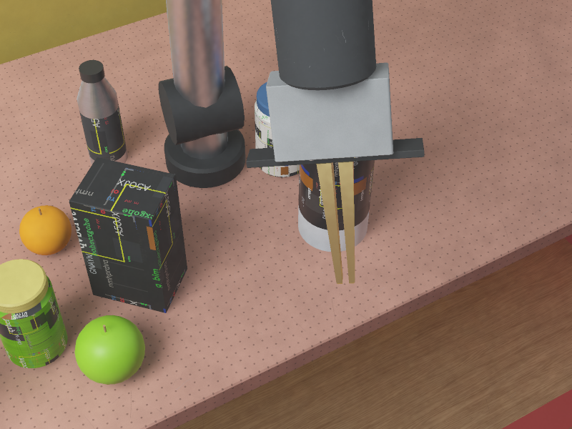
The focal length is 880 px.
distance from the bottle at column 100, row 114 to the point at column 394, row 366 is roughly 1152mm
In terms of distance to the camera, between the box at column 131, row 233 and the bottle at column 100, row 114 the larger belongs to the bottle.
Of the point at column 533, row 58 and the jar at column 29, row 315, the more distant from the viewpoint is the point at column 533, row 58.
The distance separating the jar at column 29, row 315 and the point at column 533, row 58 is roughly 856mm.
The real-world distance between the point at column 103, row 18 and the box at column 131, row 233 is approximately 611mm.
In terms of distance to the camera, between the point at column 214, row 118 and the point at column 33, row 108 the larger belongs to the point at column 33, row 108.
